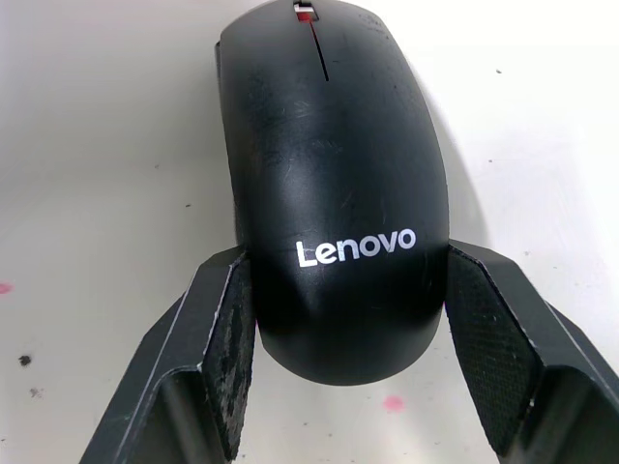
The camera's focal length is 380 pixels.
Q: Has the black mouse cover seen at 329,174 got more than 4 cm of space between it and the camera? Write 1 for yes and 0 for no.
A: 1
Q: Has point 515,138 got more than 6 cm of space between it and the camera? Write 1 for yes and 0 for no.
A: 1
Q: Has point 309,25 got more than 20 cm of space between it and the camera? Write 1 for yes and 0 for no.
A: 0
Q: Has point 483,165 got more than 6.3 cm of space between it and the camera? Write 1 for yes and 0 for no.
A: 1
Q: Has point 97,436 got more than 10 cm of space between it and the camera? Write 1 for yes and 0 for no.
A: 0
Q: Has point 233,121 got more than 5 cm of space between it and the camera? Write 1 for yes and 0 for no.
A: 1
